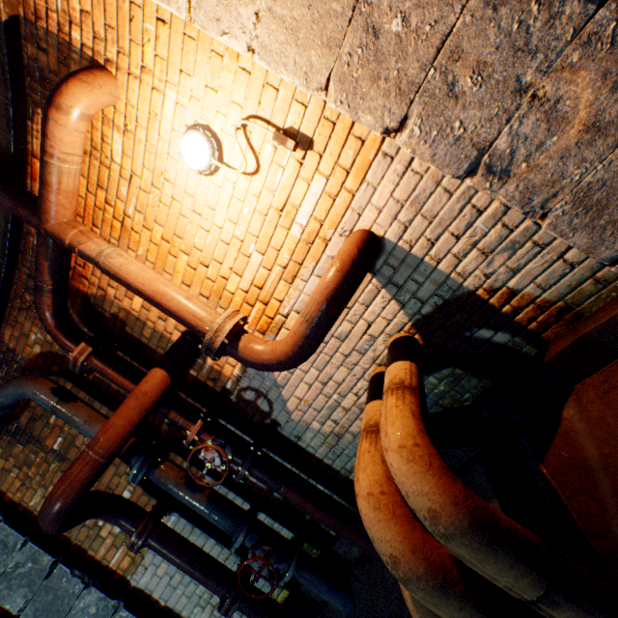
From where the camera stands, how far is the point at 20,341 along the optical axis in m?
3.19

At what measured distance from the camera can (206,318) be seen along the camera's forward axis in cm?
213

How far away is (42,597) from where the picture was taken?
3123 mm

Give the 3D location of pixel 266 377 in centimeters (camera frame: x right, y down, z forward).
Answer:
(-37, 59, 266)

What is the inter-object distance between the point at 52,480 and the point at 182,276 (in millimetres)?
2844

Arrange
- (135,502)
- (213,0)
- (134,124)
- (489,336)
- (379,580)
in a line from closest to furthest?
1. (213,0)
2. (489,336)
3. (134,124)
4. (379,580)
5. (135,502)

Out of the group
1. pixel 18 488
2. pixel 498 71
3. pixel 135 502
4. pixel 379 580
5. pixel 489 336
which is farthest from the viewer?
pixel 18 488

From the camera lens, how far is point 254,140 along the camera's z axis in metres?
1.89

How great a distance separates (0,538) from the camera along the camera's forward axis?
10.4ft

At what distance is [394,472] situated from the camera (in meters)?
1.24

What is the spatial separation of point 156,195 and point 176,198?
170mm

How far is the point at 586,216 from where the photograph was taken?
4.34 ft

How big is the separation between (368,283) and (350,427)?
129 cm

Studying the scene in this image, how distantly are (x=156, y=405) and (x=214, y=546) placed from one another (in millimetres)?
1892

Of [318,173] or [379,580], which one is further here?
[379,580]

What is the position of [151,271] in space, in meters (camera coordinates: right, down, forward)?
(-1.13, -0.27, 2.21)

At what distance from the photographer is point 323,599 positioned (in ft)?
9.74

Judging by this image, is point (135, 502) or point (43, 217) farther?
point (135, 502)

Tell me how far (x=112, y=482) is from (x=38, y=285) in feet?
7.14

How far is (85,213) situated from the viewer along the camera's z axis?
258 centimetres

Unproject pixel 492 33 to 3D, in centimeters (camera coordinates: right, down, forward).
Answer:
(67, -101, 113)

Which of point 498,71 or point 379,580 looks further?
point 379,580

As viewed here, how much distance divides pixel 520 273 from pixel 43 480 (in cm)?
482
